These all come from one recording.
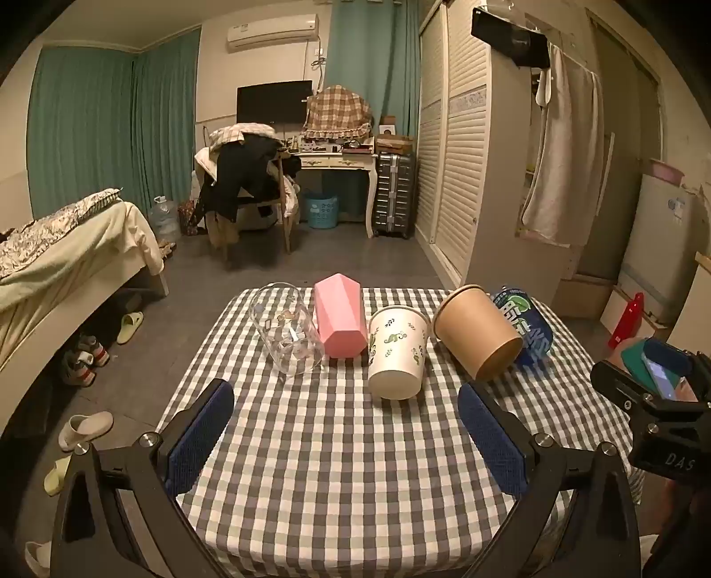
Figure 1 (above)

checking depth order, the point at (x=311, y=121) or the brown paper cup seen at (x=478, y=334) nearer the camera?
the brown paper cup seen at (x=478, y=334)
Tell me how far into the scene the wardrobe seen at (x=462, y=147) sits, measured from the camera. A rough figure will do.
roughly 1.26 m
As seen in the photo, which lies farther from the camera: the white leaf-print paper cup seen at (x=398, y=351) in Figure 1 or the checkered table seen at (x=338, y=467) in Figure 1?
the white leaf-print paper cup
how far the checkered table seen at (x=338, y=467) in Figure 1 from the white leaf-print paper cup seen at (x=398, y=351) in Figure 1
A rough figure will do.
roughly 0.12 m
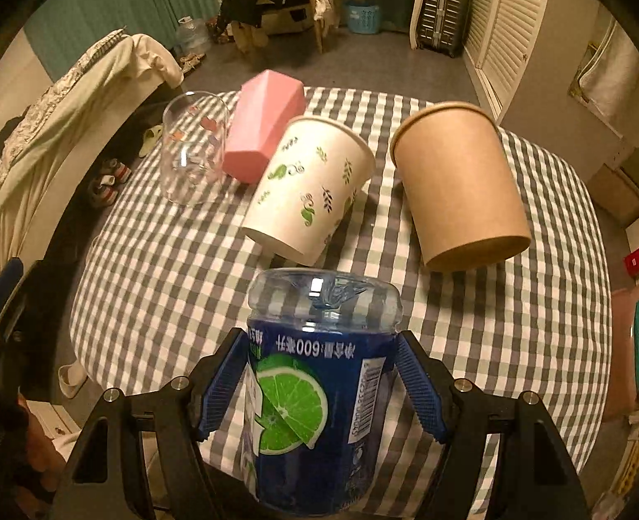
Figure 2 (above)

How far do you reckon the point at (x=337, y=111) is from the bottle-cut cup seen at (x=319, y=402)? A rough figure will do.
roughly 0.26 m
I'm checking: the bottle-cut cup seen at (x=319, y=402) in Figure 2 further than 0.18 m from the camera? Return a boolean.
false
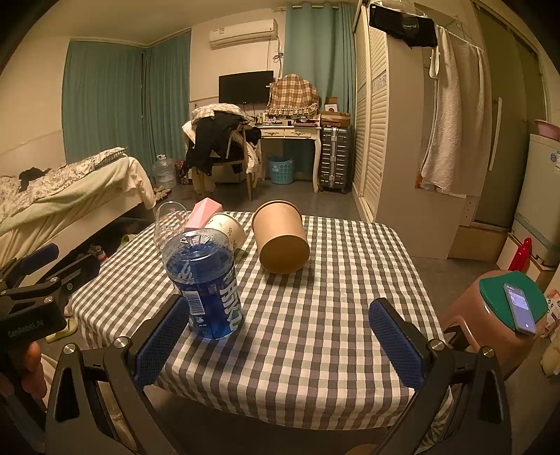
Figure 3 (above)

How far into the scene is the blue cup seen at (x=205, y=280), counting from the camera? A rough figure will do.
roughly 0.18 m
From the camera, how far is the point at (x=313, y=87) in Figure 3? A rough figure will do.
roughly 2.07 m
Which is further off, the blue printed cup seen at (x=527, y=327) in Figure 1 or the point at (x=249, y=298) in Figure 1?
the point at (x=249, y=298) in Figure 1
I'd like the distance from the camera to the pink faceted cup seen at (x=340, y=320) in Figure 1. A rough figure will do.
roughly 0.31 m
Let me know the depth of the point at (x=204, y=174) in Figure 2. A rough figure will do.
roughly 0.20 m
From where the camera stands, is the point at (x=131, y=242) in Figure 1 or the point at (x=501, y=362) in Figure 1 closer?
the point at (x=501, y=362) in Figure 1
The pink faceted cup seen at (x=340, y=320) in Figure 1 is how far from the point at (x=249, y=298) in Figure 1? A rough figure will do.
roughly 0.20 m
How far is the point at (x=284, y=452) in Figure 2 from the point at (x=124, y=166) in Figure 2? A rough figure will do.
roughly 1.44 m
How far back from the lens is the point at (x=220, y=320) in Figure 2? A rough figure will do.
roughly 0.17 m
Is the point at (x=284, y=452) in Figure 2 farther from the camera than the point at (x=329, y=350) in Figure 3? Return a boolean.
false
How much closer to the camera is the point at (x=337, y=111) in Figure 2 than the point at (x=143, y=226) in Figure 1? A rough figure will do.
0.86 m
